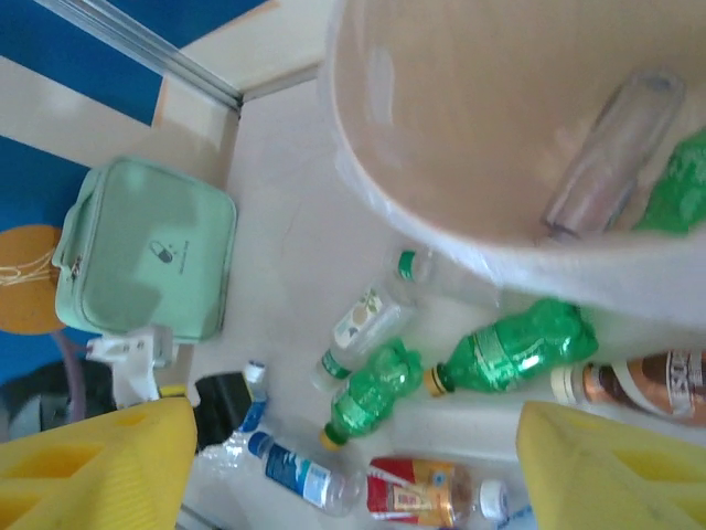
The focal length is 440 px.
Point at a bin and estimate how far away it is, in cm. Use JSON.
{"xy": [464, 104], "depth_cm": 33.4}
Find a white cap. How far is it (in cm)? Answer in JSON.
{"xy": [493, 490], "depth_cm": 37.9}
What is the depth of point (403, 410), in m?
0.431
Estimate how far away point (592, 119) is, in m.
0.396
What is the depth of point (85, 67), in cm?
67.8
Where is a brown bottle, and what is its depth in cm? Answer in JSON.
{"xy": [663, 385], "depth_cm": 31.1}
